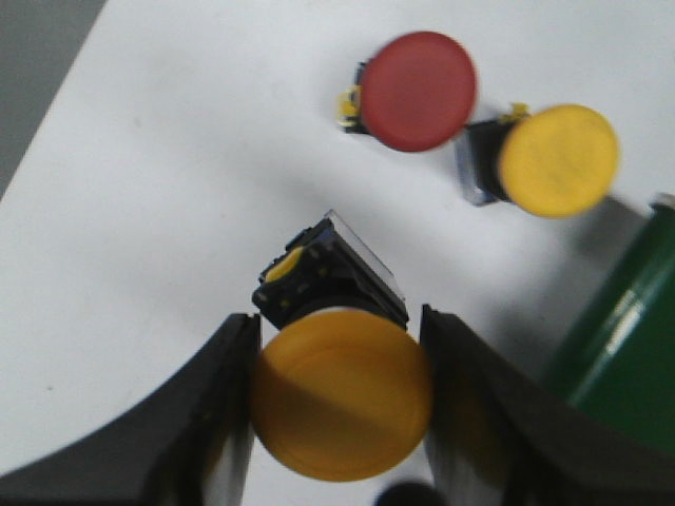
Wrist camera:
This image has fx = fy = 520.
Query: How far is the spot at <473, 459> from me, looking through this camera?
A: 0.090 m B: 0.046 m
Result: A: 0.090 m
Query: Less than 0.1 m from the camera: is that where the spot at <181, 351> is?
A: No B: Yes
Result: A: No
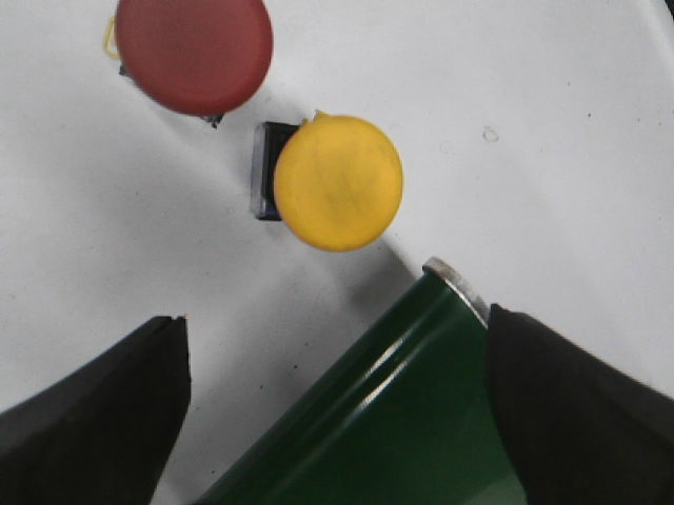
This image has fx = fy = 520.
Query: How far is the spot at <599, 321> from me, looking through this camera?
A: 0.201 m B: 0.399 m C: 0.143 m D: 0.283 m
Result: D: 0.283 m
Query: Less than 0.12 m from the camera: is that where the spot at <116, 282> is?
A: Yes B: No
Result: B: No
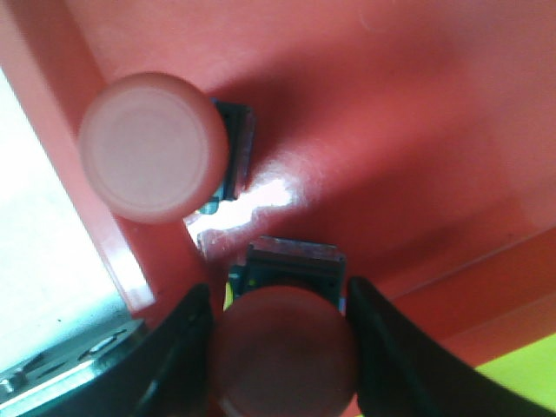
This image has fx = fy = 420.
Query: How far is the spot at <449, 85> from me, looking through this camera?
A: 0.117 m B: 0.081 m C: 0.241 m D: 0.168 m
Result: D: 0.168 m
Query: Less than 0.1 m from the camera: is that where the spot at <394, 393> is?
A: No B: Yes
Result: B: Yes
